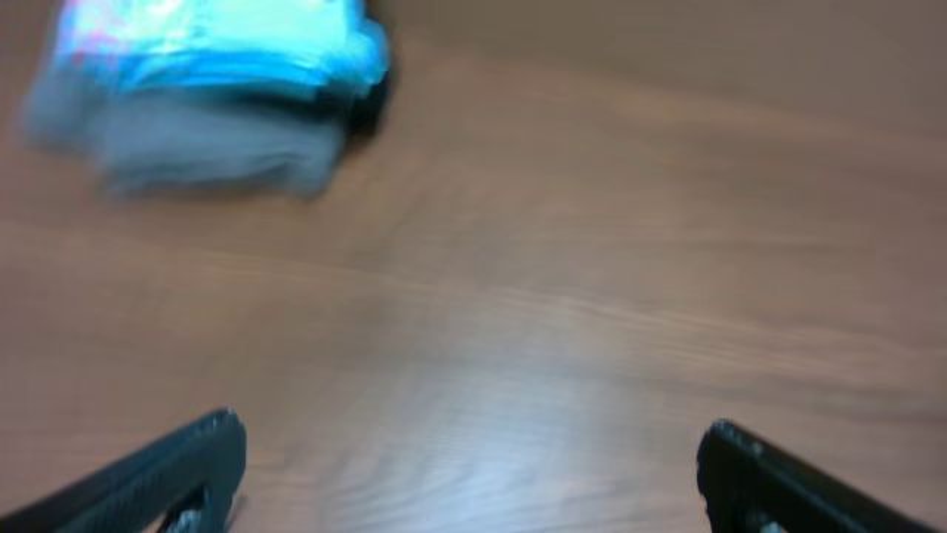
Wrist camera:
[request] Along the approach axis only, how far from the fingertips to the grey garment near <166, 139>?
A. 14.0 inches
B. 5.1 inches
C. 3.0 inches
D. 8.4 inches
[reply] A
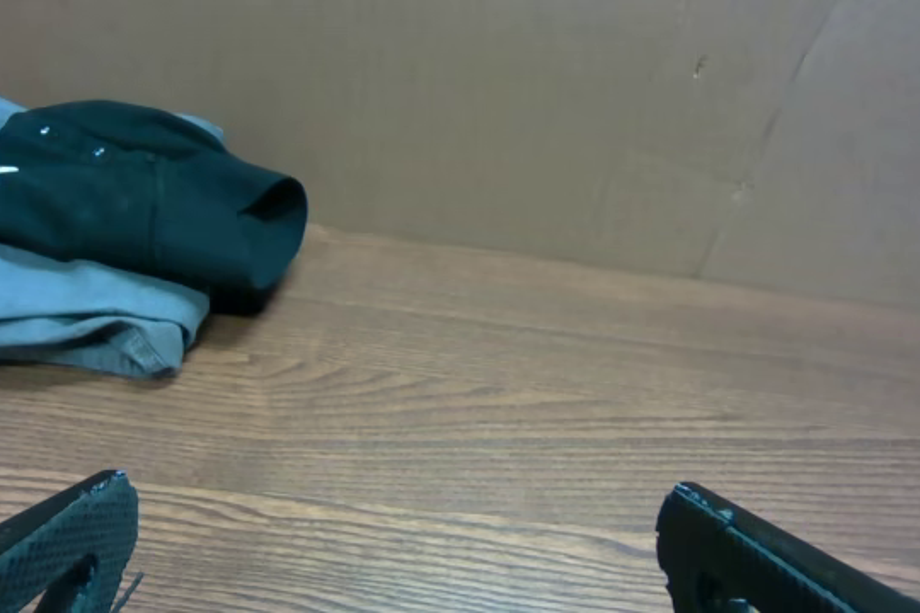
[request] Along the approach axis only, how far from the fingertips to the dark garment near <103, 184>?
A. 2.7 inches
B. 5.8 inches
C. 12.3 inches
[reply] C
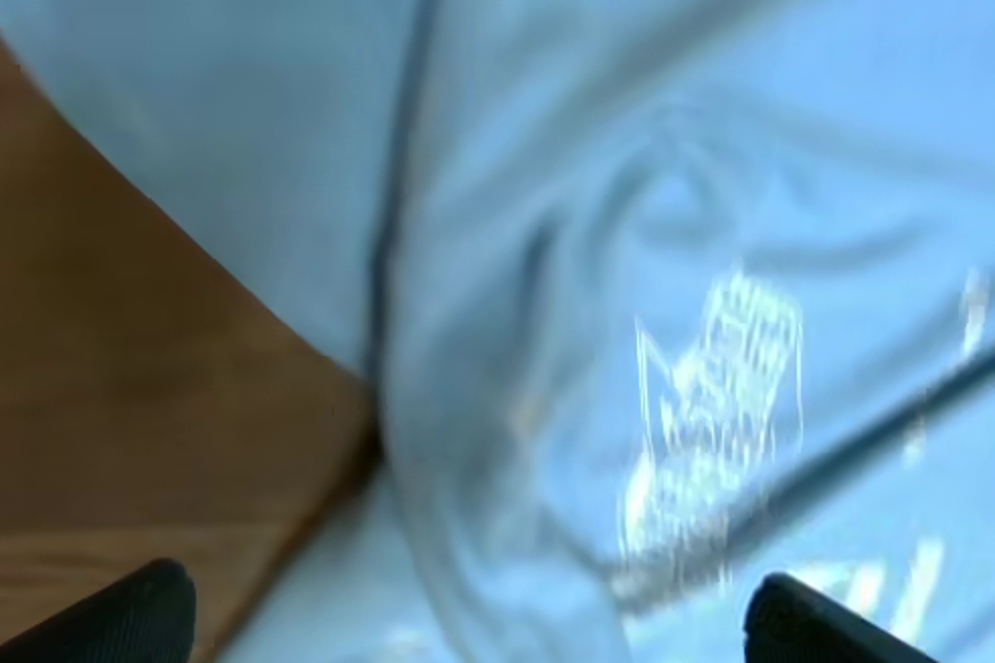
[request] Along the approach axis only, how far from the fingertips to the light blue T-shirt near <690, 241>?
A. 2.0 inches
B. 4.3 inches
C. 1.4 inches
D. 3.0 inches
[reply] B
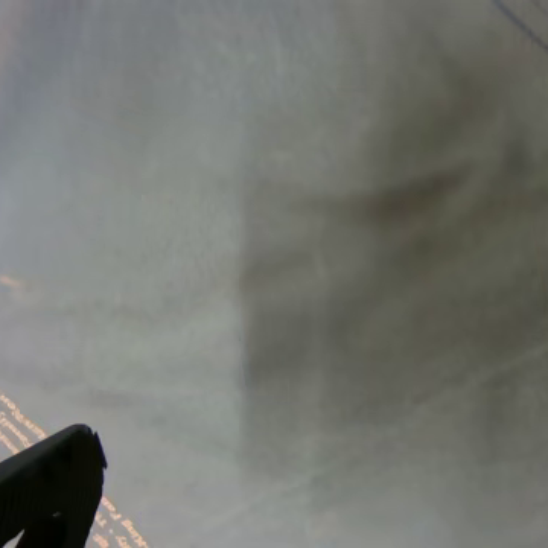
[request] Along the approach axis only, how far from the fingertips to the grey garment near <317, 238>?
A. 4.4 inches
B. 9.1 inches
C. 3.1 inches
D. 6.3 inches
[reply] C
